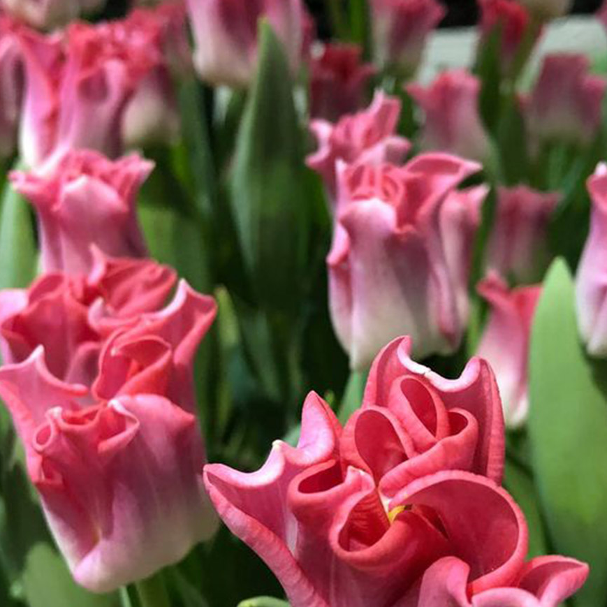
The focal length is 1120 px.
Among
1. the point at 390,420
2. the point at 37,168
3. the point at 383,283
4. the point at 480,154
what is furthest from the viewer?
the point at 480,154

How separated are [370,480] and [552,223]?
1.64 ft

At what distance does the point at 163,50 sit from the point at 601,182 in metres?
0.36

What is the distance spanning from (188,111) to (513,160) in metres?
0.22

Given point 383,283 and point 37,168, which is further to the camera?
point 37,168

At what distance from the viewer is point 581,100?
772mm

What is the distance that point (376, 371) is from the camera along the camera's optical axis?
22 centimetres

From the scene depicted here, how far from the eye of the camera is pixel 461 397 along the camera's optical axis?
21 cm

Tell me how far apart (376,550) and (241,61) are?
449mm

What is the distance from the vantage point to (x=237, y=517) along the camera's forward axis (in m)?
0.21

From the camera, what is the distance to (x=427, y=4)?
875mm

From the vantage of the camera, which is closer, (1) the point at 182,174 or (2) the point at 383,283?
(2) the point at 383,283

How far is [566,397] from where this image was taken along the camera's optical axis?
0.42m

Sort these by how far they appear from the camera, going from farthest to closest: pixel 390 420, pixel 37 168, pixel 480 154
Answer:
1. pixel 480 154
2. pixel 37 168
3. pixel 390 420

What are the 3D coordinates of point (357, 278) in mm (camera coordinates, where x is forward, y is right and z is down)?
(387, 19, -9)

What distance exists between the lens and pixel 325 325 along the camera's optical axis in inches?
23.5

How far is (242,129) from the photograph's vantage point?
59 cm

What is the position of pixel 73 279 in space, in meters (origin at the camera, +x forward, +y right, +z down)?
(0.35, -0.07, -0.01)

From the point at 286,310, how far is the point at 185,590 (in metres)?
0.23

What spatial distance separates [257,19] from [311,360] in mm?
185

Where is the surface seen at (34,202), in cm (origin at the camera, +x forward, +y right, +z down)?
(43, -10, -4)

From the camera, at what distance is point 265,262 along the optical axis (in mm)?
584

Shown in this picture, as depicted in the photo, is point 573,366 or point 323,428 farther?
point 573,366
